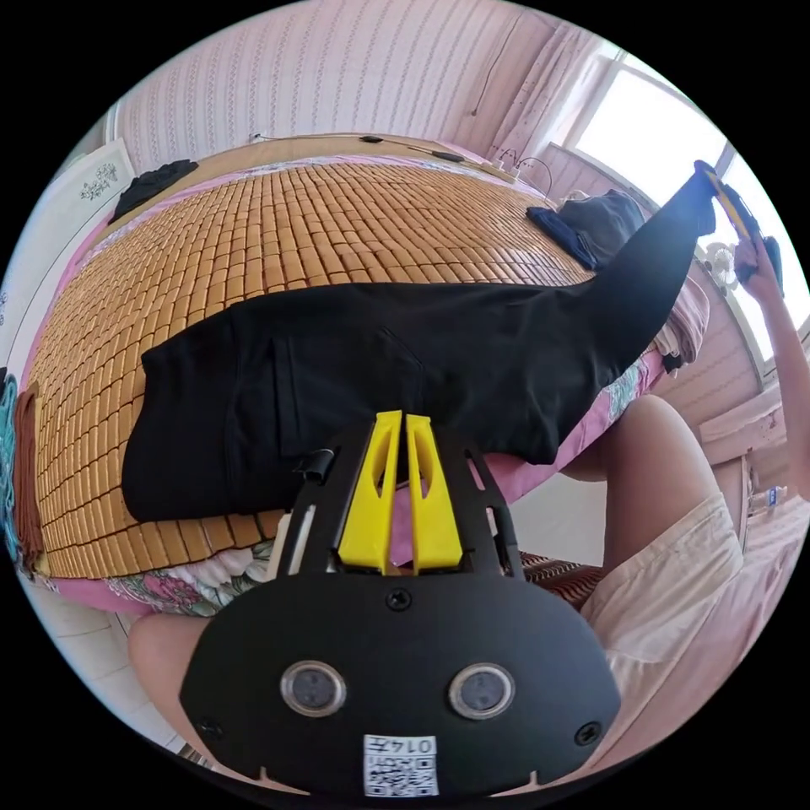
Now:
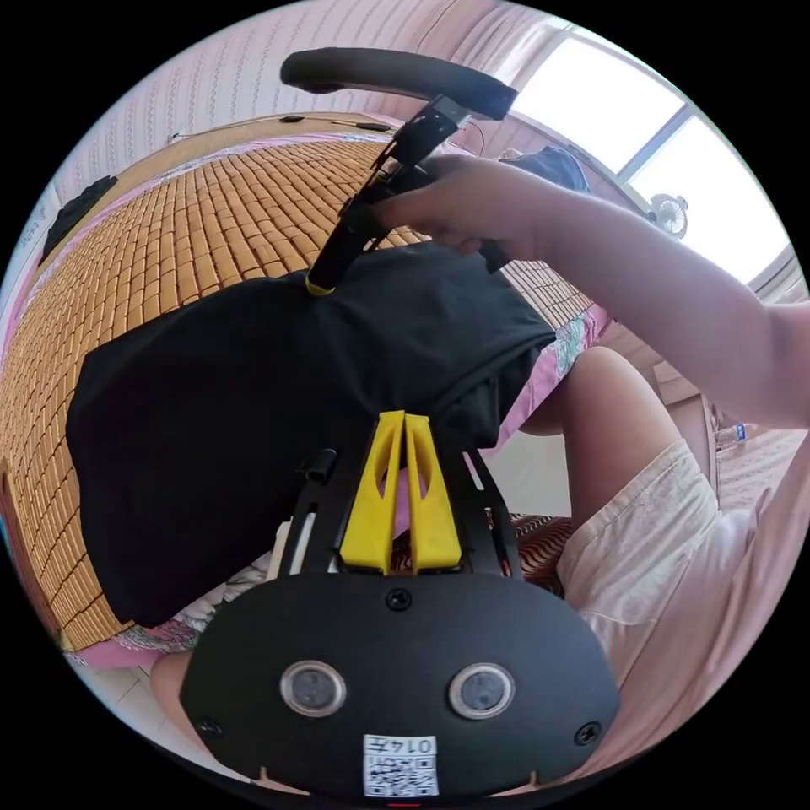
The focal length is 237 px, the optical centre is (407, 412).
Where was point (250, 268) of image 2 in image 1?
[335, 271]
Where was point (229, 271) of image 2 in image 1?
[316, 270]
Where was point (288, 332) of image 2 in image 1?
[370, 334]
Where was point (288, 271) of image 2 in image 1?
[371, 280]
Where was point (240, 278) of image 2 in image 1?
[326, 279]
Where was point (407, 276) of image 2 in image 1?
[481, 303]
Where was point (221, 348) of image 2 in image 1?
[303, 336]
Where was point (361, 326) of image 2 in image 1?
[437, 341]
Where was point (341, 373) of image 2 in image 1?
[414, 380]
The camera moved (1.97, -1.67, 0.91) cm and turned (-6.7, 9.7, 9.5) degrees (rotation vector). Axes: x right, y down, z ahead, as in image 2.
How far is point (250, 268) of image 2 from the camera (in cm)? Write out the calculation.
Same point in image 1: (335, 271)
Lens distortion: too large to triangulate
Estimated depth ≈ 19.2 cm
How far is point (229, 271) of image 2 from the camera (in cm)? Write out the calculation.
Same point in image 1: (316, 270)
Lens distortion: too large to triangulate
Estimated depth ≈ 18.4 cm
